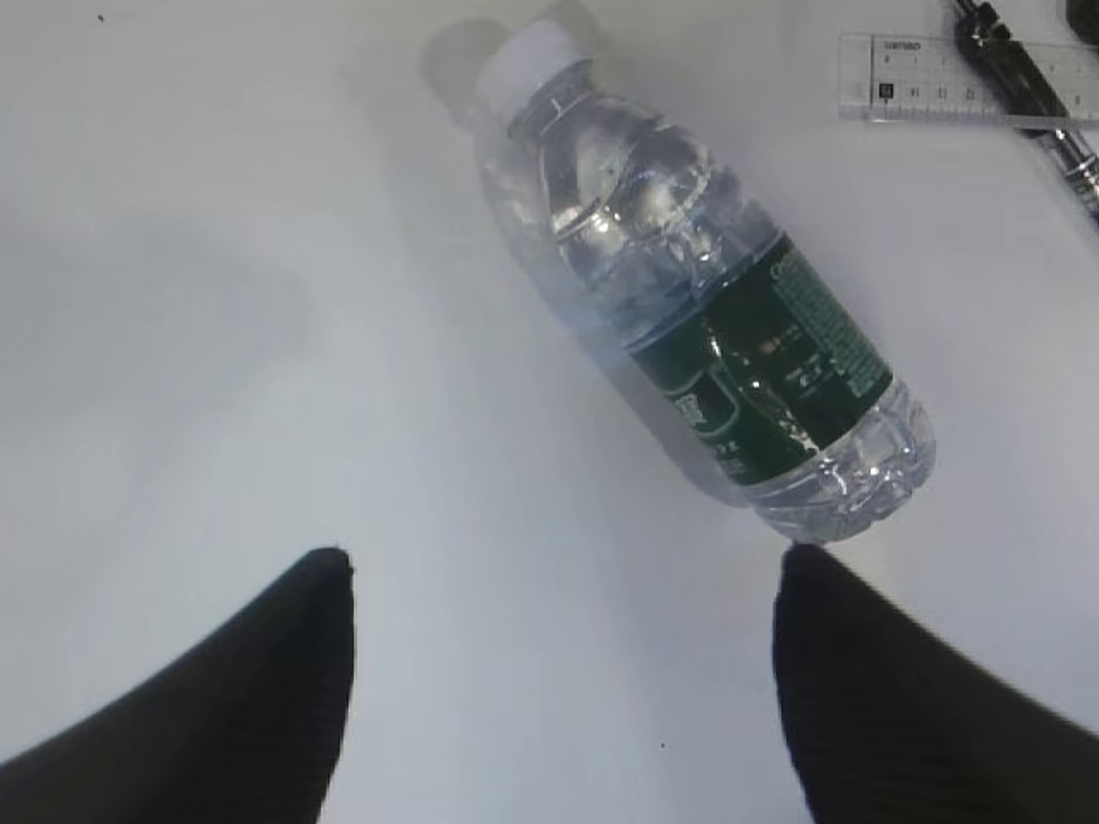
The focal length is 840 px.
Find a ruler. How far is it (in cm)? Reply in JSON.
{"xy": [960, 76], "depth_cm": 29.6}
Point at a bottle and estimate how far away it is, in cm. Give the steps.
Location: (703, 327)
Edges: (506, 43), (885, 516)
Size in pixels = sqrt((885 - 506)^2 + (516 - 43)^2) = 606 px
Physical size: about 17.5 cm
Depth = focal length * physical size / size in pixels = 840 * 17.5 / 606 = 24.3 cm
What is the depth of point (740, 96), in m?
0.293
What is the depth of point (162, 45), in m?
0.274
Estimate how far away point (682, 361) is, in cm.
24.6
